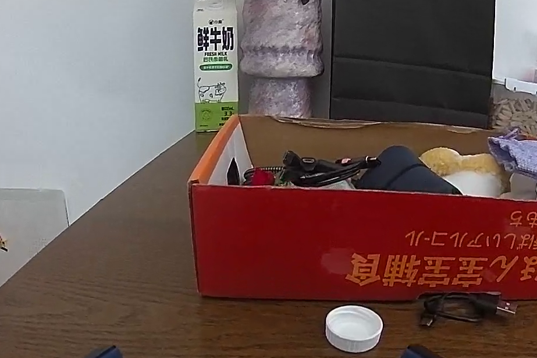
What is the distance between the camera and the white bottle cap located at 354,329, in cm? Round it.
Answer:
22 centimetres.
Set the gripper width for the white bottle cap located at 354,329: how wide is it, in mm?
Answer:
30 millimetres.
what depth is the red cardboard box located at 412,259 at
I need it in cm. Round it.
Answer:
24 centimetres.
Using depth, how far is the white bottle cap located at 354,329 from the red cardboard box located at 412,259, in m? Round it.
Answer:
0.05 metres.
